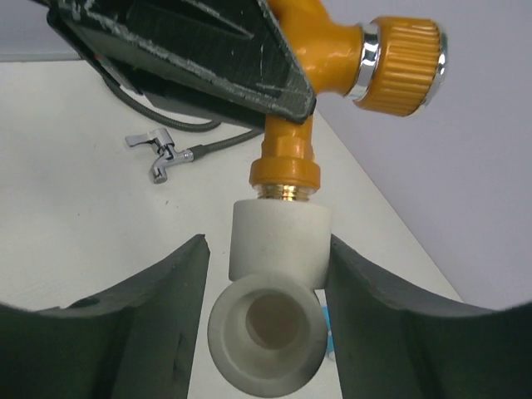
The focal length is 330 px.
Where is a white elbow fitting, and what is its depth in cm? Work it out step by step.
Pixel: (267, 332)
Edge pixels: (220, 296), (318, 300)
Apparent size = √((318 - 220)² + (300 - 296)²) = 98 px
Real size ≈ 2.9 cm
Distance = focal length · real size / apparent size = 330 · 2.9 / 98 = 9.8 cm
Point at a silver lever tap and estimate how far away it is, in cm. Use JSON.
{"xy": [158, 137], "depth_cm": 47.7}
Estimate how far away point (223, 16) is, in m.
0.114
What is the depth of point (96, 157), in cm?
44.4
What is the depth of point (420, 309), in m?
0.068
